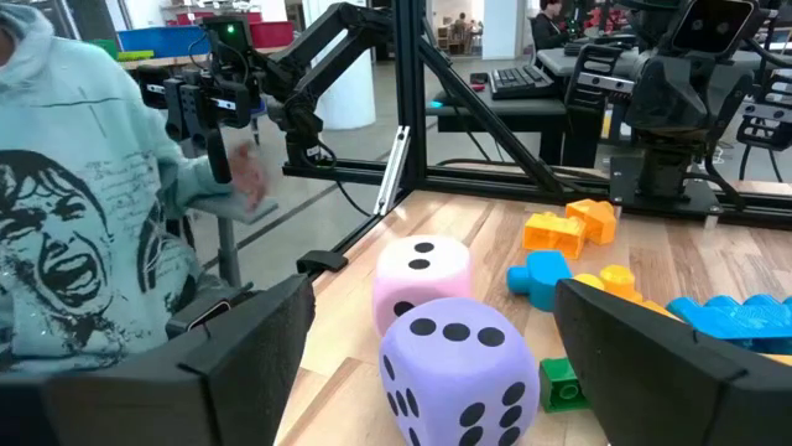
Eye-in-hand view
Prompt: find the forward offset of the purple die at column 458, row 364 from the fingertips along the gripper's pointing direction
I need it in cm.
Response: ~8.9 cm

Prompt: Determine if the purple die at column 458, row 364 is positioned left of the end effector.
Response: no

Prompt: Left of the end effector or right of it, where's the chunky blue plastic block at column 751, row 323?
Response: right

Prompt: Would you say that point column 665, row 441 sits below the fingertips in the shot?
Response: yes

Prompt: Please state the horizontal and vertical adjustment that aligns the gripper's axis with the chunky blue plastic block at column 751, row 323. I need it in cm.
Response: 26.1 cm to the right; 12.2 cm down

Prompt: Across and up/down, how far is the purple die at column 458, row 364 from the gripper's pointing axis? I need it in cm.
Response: 2.4 cm to the right; 9.7 cm down

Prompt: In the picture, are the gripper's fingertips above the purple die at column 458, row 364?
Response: yes

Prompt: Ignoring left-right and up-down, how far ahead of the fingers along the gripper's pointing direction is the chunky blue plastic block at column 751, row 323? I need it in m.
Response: ~0.165 m

